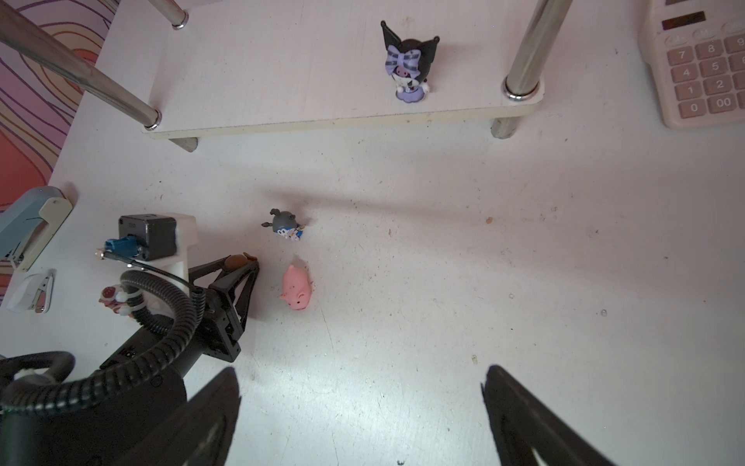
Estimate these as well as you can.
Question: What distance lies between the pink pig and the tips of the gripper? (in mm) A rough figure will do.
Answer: Distance from the fingertips to the pink pig: 227 millimetres.

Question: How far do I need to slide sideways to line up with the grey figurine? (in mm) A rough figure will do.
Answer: The left/right displacement of the grey figurine relative to the tool tip is 91 millimetres left.

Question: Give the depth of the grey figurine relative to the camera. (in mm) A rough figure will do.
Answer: The camera sees the grey figurine at a depth of 315 millimetres.

